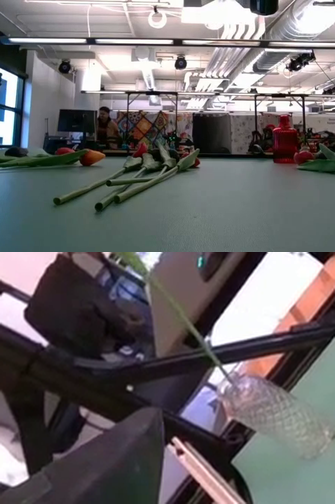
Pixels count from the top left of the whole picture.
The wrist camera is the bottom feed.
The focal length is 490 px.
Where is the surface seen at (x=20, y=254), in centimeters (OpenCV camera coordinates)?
(-87.6, -75.6, 314.5)

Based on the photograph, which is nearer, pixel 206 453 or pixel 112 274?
pixel 206 453

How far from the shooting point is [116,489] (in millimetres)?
79

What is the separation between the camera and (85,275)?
7.461 ft

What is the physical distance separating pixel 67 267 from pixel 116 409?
1782mm

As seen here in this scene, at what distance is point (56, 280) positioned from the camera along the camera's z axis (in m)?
2.283

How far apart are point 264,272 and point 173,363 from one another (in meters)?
0.457

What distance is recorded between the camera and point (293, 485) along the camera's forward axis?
555 millimetres

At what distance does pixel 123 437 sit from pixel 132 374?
0.521 metres

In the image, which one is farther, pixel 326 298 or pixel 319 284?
pixel 319 284

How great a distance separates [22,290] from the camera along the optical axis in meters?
3.219

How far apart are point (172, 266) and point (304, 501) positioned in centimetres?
90.5

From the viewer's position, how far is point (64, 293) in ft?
7.403

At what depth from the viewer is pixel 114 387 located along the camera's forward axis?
611 mm

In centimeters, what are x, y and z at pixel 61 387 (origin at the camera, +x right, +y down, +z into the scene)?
(-11.9, 1.0, 60.1)

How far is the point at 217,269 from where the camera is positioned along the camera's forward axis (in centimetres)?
98.0

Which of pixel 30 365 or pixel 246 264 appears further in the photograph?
pixel 246 264
